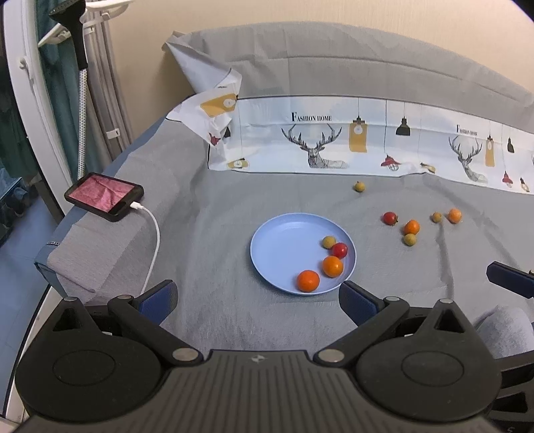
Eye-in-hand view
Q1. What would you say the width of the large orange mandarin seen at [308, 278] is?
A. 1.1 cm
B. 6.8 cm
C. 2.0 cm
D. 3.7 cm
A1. D

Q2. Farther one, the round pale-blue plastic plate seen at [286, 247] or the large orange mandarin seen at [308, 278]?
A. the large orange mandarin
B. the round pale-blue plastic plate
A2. B

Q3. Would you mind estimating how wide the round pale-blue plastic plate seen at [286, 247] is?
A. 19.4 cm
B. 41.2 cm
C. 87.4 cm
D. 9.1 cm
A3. A

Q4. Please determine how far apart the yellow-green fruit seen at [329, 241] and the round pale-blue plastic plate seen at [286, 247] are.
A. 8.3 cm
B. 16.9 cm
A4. A

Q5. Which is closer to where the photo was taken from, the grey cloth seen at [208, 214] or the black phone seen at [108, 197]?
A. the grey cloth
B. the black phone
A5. B

